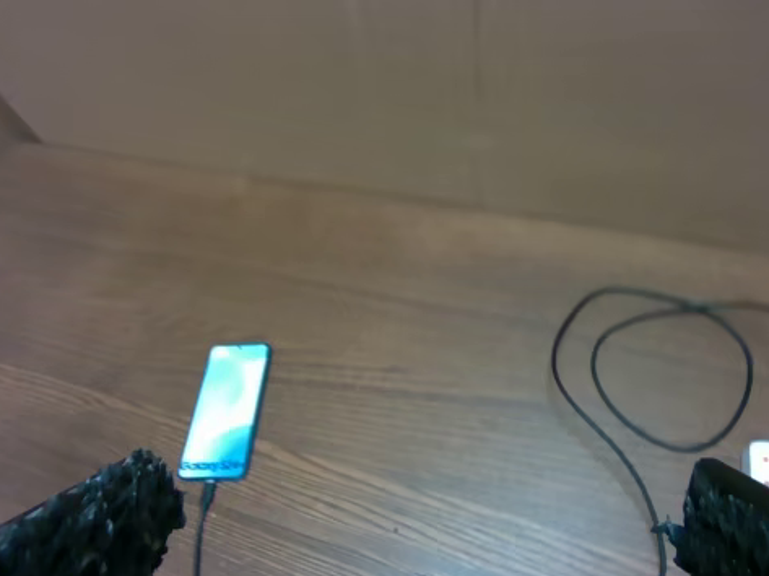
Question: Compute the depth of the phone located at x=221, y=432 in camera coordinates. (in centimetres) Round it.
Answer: 58 centimeters

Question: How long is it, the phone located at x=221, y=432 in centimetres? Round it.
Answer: 16 centimeters

